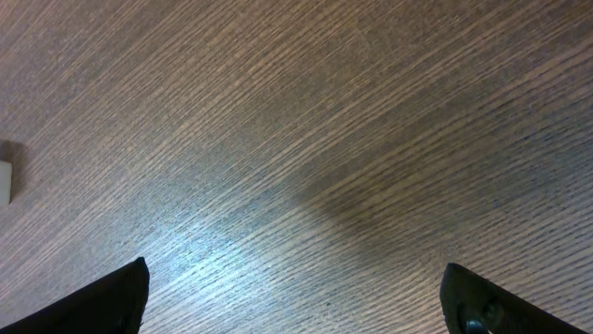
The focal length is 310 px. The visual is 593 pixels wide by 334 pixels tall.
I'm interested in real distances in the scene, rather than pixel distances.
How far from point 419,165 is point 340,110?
42 millimetres

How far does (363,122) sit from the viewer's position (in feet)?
0.446

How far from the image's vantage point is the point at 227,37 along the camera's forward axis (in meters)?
0.156

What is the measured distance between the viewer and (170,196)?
16.8 cm

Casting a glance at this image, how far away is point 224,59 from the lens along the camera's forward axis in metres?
0.157

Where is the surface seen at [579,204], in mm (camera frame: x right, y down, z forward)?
(105, 14, 113)

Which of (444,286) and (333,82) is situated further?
(333,82)

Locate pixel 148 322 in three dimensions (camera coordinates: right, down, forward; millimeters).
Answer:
(-86, 90, 174)

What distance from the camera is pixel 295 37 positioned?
14.5cm

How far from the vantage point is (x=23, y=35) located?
0.203m

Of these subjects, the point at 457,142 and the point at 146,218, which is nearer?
the point at 457,142

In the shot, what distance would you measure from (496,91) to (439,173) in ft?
0.127

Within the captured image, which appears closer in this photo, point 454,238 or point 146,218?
point 454,238

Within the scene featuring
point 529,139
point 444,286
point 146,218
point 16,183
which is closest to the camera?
point 444,286

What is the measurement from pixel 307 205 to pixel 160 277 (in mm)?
97

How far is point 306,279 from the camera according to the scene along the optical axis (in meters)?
0.145

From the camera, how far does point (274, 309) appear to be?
150 millimetres

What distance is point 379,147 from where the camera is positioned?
5.28 inches

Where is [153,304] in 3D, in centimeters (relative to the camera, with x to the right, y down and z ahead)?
(-8.2, 7.9, 17.3)

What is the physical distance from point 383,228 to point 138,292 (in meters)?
0.097

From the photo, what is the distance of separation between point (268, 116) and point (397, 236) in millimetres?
82

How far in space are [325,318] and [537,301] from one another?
0.281ft

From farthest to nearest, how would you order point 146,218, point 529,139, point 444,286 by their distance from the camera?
point 146,218 → point 529,139 → point 444,286
